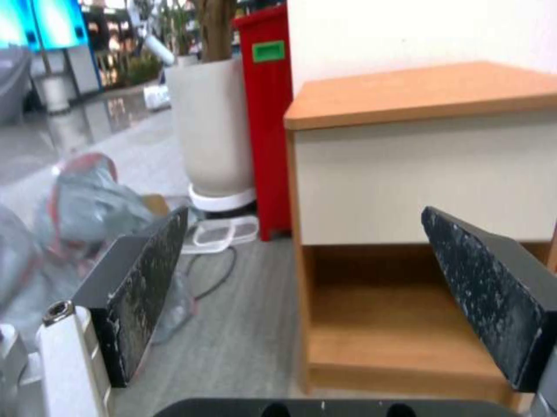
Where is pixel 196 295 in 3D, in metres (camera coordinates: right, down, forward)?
(-0.250, 0.200, 0.868)

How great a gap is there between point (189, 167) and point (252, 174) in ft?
0.818

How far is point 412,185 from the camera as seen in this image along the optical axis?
41.2cm

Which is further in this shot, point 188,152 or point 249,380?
point 188,152

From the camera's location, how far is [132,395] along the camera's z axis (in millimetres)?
621

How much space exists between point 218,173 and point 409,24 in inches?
28.89

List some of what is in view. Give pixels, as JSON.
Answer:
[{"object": "table", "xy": [418, 93]}]

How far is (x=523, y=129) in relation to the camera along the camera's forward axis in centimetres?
35.6

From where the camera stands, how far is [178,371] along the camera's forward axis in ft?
2.189

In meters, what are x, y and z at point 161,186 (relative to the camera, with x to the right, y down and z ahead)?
(-0.689, -0.094, 1.658)

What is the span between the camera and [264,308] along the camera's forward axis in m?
0.795

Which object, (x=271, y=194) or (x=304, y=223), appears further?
(x=271, y=194)

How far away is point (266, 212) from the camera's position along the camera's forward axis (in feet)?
3.381

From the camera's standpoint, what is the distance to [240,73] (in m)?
1.015

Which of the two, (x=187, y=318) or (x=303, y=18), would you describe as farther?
(x=187, y=318)

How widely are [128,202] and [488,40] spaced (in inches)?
35.91

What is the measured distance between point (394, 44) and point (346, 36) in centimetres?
11.3

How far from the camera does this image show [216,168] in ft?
3.582
